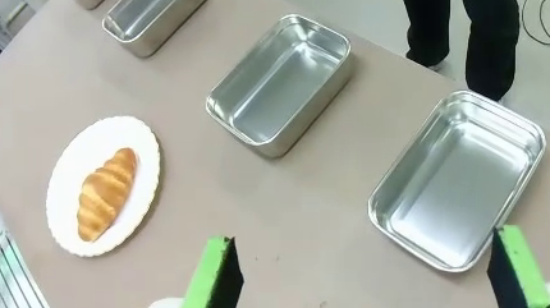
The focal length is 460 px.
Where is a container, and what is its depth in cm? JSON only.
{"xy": [455, 183], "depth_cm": 51.0}
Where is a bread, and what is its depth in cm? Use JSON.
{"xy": [105, 189], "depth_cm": 56.6}
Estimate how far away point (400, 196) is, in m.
0.507
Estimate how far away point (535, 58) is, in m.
1.586
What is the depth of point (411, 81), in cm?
59.0
